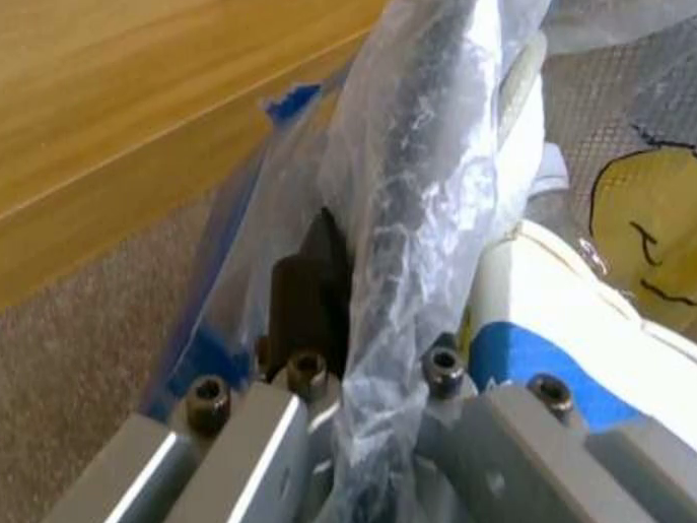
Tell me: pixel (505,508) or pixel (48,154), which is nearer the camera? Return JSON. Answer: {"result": "pixel (505,508)"}
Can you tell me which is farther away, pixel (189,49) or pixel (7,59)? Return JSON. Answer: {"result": "pixel (189,49)"}
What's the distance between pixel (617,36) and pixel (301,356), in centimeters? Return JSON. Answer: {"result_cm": 16.6}
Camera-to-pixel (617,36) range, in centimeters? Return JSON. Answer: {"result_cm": 19.9}
